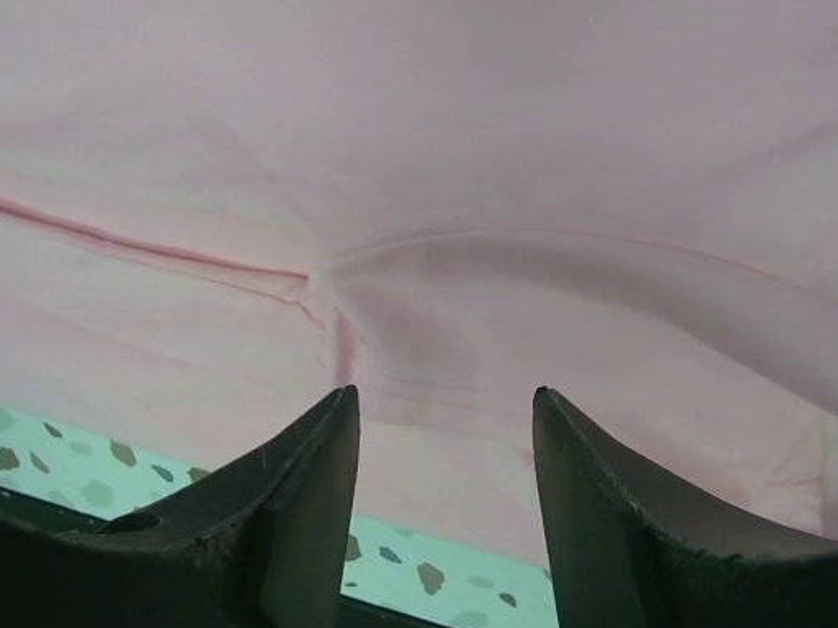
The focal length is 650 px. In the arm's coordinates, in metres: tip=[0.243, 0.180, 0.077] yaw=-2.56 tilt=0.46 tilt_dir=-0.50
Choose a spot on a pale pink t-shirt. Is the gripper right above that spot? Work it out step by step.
Pale pink t-shirt: at (241, 167)
Where the gripper would land: (496, 284)
Gap right in the image ≈ -0.084 m
Gap up in the image ≈ 0.035 m
Image right, in the arm's axes = (cos(yaw), sin(yaw)) = (cos(-2.56), sin(-2.56)) = (-0.836, -0.549)
Image up, in the arm's axes = (-sin(yaw), cos(yaw)) = (0.549, -0.836)
Move = gap right × image right + gap up × image up = -0.084 × (-0.836, -0.549) + 0.035 × (0.549, -0.836) = (0.089, 0.017) m
Goal = tip + move = (0.243, 0.180) + (0.089, 0.017) = (0.332, 0.197) m
Distance to move = √(0.089² + 0.017²) = 0.091 m
Lined up (within 0.02 m)? 0.091 ≥ 0.02, so no
